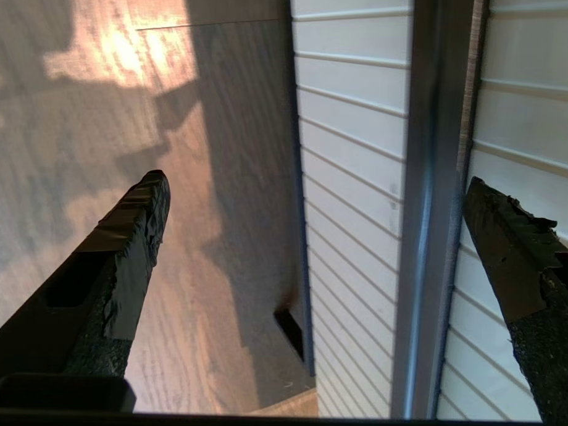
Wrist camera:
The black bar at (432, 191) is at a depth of 14.9 cm.
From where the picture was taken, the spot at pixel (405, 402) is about 19.7 cm away.
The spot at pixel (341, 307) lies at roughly 28.1 cm from the camera.
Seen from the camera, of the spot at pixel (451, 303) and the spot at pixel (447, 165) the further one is the spot at pixel (451, 303).
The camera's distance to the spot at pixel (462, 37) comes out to 12.4 cm.
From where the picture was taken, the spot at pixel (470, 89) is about 13.1 cm away.
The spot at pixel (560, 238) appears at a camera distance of 11.8 cm.
